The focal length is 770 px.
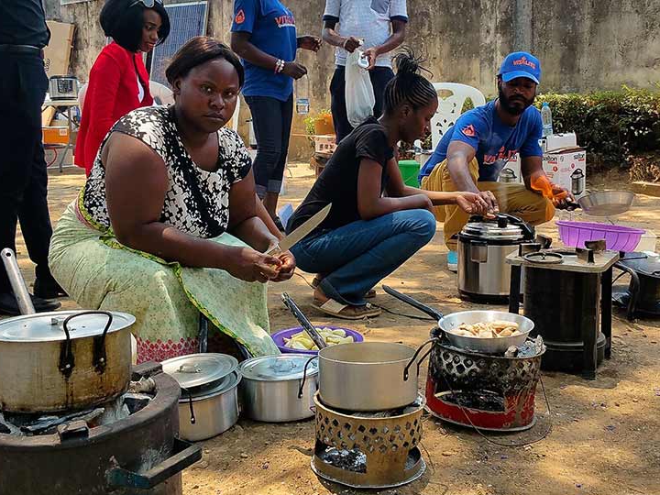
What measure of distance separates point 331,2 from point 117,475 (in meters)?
5.14

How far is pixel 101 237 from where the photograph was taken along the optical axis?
3080 mm

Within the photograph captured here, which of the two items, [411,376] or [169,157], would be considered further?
[169,157]

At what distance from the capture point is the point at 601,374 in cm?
327

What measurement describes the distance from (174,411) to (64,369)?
0.30 m

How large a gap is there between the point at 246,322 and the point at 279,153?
2.63 meters

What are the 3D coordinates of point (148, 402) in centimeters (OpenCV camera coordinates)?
(-44, 38, 192)

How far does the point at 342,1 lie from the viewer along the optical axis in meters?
6.16

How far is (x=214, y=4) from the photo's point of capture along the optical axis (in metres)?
13.9

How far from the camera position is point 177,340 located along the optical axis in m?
2.88

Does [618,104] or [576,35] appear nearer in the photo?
[618,104]

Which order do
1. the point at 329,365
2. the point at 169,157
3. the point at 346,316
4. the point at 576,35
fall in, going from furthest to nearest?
1. the point at 576,35
2. the point at 346,316
3. the point at 169,157
4. the point at 329,365

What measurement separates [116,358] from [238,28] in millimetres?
3918

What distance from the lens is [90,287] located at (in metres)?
2.93

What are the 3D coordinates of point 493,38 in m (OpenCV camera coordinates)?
(2.50, -3.19, 11.64)

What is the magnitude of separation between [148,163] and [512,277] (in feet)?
5.20

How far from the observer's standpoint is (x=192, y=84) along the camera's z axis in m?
2.82

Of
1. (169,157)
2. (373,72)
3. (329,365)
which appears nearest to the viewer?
(329,365)

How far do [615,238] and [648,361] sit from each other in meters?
1.10

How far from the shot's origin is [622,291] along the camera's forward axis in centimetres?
422

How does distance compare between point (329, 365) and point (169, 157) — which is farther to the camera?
point (169, 157)

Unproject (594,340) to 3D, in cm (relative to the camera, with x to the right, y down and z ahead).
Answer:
(111, 39, 317)

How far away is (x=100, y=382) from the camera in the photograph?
181 cm
